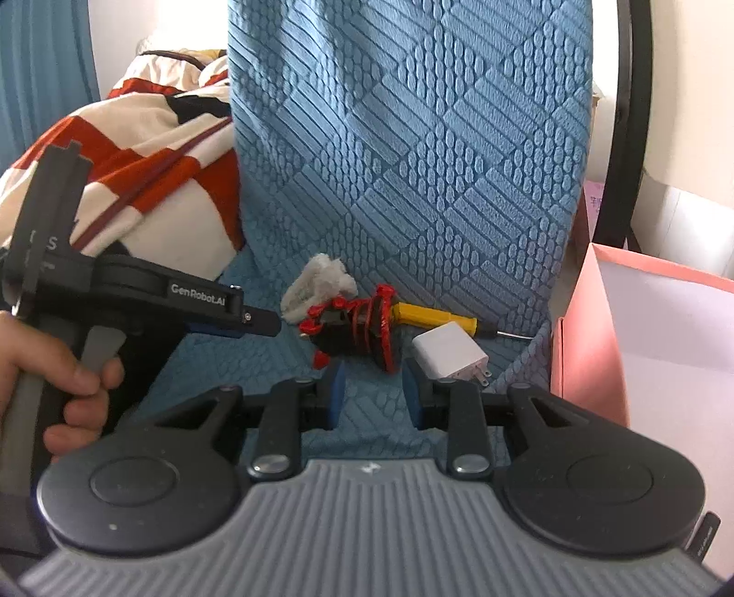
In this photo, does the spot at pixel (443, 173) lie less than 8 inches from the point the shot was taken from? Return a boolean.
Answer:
false
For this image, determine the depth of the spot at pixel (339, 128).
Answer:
approximately 11.0 inches
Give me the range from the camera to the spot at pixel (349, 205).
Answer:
approximately 12.2 inches
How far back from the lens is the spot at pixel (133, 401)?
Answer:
approximately 11.3 inches
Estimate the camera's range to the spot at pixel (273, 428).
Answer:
approximately 2.7 inches
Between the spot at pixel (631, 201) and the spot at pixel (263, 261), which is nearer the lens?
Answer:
the spot at pixel (631, 201)
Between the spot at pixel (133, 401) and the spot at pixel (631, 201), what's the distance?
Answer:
approximately 20.1 inches
